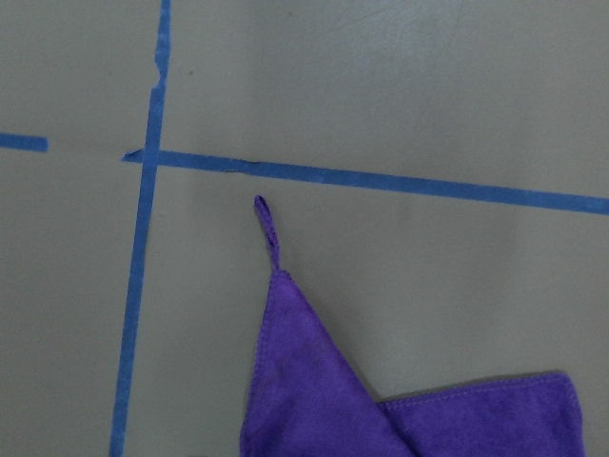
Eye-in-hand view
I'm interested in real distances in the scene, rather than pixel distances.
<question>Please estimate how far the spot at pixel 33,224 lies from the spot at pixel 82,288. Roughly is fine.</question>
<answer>5 cm</answer>
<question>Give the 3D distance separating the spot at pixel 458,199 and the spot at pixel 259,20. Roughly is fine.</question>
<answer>17 cm</answer>
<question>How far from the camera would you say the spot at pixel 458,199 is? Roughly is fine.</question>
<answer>27 cm</answer>
